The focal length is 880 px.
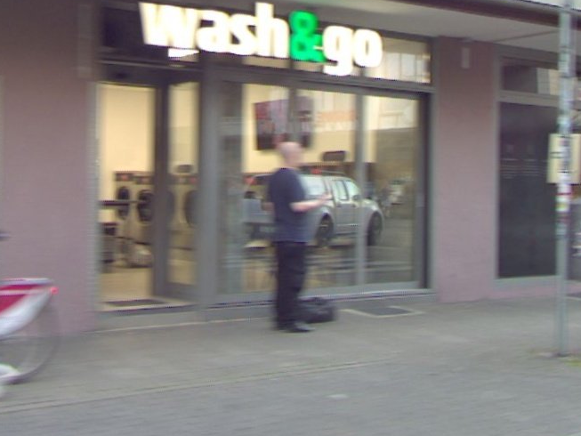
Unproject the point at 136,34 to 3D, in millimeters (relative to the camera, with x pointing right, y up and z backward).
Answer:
(-1347, 1564, -7597)

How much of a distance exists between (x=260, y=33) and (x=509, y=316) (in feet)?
12.1

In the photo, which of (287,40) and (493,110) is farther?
(493,110)

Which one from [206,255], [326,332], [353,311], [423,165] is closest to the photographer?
[326,332]

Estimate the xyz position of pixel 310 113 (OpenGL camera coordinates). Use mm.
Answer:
(266, 1447, -12838)

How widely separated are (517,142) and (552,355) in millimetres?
4474

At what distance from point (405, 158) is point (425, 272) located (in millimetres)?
1280

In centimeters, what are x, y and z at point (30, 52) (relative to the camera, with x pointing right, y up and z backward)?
(-223, 138, -726)

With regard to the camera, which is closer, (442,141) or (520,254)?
(442,141)

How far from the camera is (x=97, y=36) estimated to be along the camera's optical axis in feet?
28.1

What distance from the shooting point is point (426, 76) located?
10520mm

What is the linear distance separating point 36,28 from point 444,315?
16.0ft

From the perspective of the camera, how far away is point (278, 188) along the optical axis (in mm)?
8201

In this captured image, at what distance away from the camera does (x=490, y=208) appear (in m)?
11.3

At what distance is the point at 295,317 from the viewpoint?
8.34 metres

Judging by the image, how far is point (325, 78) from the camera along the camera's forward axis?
9547 millimetres

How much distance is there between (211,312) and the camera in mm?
8619

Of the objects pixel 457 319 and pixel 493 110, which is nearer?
pixel 457 319

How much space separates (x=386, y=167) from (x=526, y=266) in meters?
2.19

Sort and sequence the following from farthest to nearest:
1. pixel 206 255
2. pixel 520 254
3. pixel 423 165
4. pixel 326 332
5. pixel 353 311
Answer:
pixel 520 254, pixel 423 165, pixel 353 311, pixel 206 255, pixel 326 332

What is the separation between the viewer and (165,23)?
7611 mm

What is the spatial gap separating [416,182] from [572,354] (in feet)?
11.0

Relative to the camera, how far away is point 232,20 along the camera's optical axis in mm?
8009
